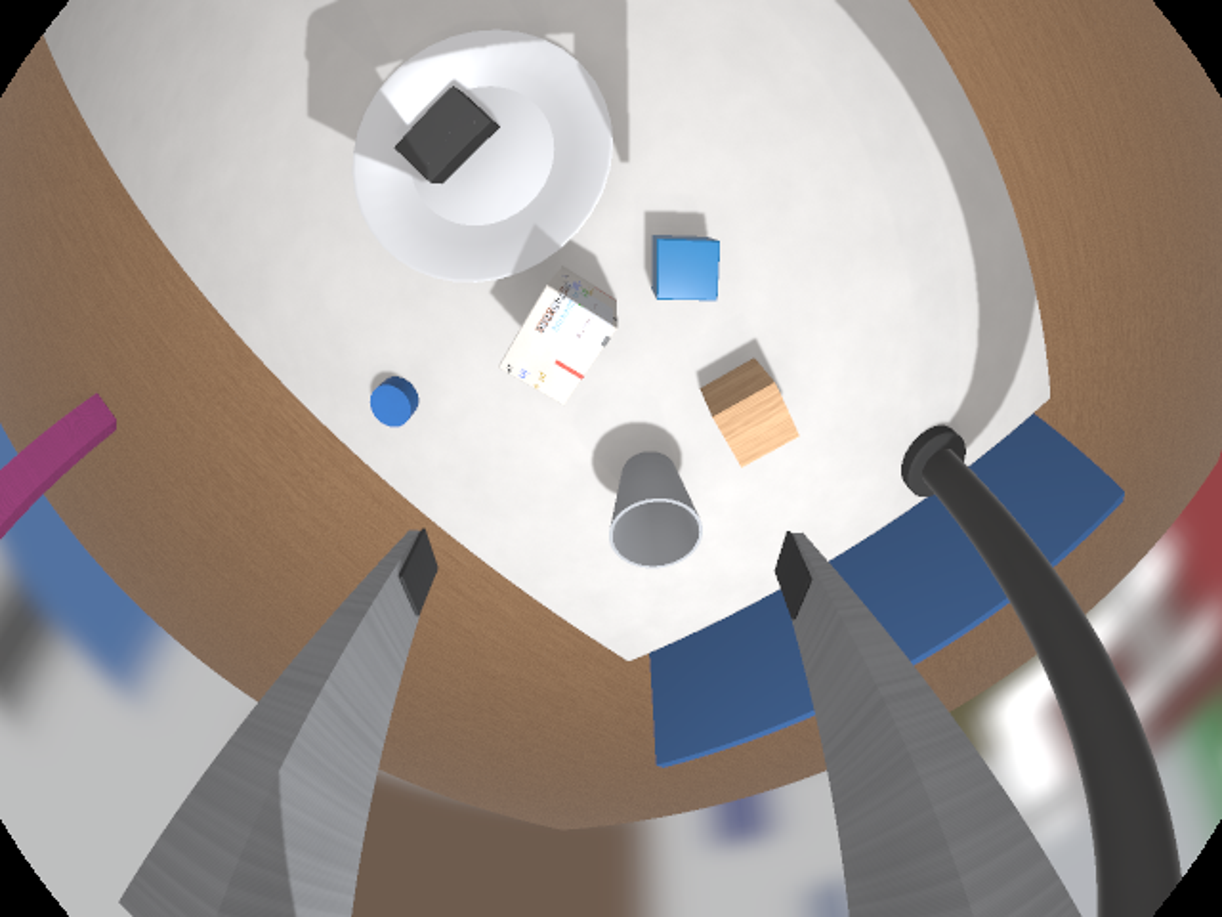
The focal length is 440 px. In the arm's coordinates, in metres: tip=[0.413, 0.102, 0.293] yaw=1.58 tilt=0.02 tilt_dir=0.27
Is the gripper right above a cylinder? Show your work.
Cylinder: pixel (394, 402)
Spot straight below the gripper: (609, 315)
Gap right in the picture: about -0.202 m
Gap up in the picture: about -0.067 m
Picture right, in the arm's axes = (cos(yaw), sin(yaw)) = (cos(1.58), sin(1.58)) = (-0.009, 1.000)
Picture up, in the arm's axes = (-sin(yaw), cos(yaw)) = (-1.000, -0.009)
Move = gap right * picture right + gap up * picture up = -0.202 * (-0.009, 1.000) + (-0.067) * (-1.000, -0.009) = (0.069, -0.201) m
New position = tip + move = (0.413, 0.102) + (0.069, -0.201) = (0.482, -0.099) m
Distance to move = sqrt(0.069^2 + (-0.201)^2) = 0.213 m
Lined up (within 0.02 m)? 0.213 >= 0.02, so no
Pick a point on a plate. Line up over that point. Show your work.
Plate: pixel (505, 176)
Spot straight below the gripper: (609, 315)
Gap right in the picture: about -0.082 m
Gap up in the picture: about 0.121 m
Picture right, in the arm's axes = (cos(yaw), sin(yaw)) = (cos(1.58), sin(1.58)) = (-0.009, 1.000)
Picture up, in the arm's axes = (-sin(yaw), cos(yaw)) = (-1.000, -0.009)
Move = gap right * picture right + gap up * picture up = -0.082 * (-0.009, 1.000) + 0.121 * (-1.000, -0.009) = (-0.120, -0.083) m
New position = tip + move = (0.413, 0.102) + (-0.120, -0.083) = (0.293, 0.019) m
Distance to move = sqrt((-0.120)^2 + (-0.083)^2) = 0.146 m
Lined up before the move (within 0.02 m)? 0.146 >= 0.02, so no
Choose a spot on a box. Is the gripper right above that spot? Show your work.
Box: pixel (562, 335)
Spot straight below the gripper: (609, 315)
Gap right in the picture: about -0.030 m
Gap up in the picture: about 0.010 m (as if seen from straight overhead; perspective puts the point's pixel below the landing spot)
Picture right, in the arm's axes = (cos(yaw), sin(yaw)) = (cos(1.58), sin(1.58)) = (-0.009, 1.000)
Picture up, in the arm's axes = (-sin(yaw), cos(yaw)) = (-1.000, -0.009)
Move = gap right * picture right + gap up * picture up = -0.030 * (-0.009, 1.000) + 0.010 * (-1.000, -0.009) = (-0.010, -0.030) m
New position = tip + move = (0.413, 0.102) + (-0.010, -0.030) = (0.403, 0.072) m
Distance to move = sqrt((-0.010)^2 + (-0.030)^2) = 0.032 m
Lined up (within 0.02 m)? 0.032 >= 0.02, so no
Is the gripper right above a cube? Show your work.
Cube: pixel (684, 268)
Spot straight below the gripper: (609, 315)
Gap right in the picture: about 0.053 m
Gap up in the picture: about 0.048 m
Picture right, in the arm's axes = (cos(yaw), sin(yaw)) = (cos(1.58), sin(1.58)) = (-0.009, 1.000)
Picture up, in the arm's axes = (-sin(yaw), cos(yaw)) = (-1.000, -0.009)
Move = gap right * picture right + gap up * picture up = 0.053 * (-0.009, 1.000) + 0.048 * (-1.000, -0.009) = (-0.048, 0.053) m
New position = tip + move = (0.413, 0.102) + (-0.048, 0.053) = (0.365, 0.155) m
Distance to move = sqrt((-0.048)^2 + 0.053^2) = 0.072 m
Lined up (within 0.02 m)? 0.072 >= 0.02, so no
